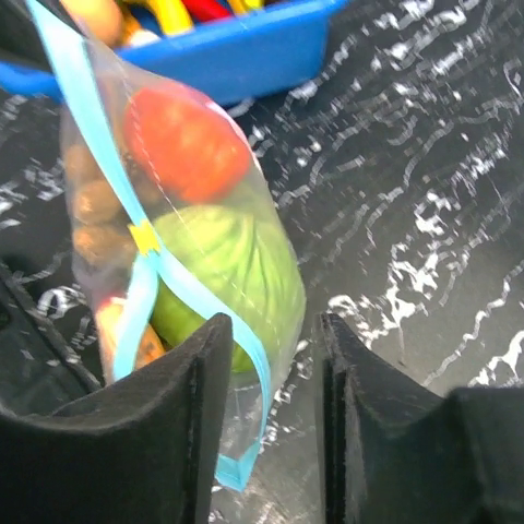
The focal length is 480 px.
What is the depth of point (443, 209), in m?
0.443
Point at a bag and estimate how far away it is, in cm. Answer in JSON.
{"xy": [182, 257], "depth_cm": 20.6}
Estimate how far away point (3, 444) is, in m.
0.041
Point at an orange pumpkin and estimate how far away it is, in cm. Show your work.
Pixel: (189, 147)
Endpoints: (134, 96), (231, 187)
Span in the image = sqrt((231 - 134)^2 + (187 - 96)^2) = 133 px
Actual span: about 6.4 cm
Depth = focal length * actual span / span in the image = 480 * 6.4 / 133 = 23.1 cm
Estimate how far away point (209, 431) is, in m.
0.109
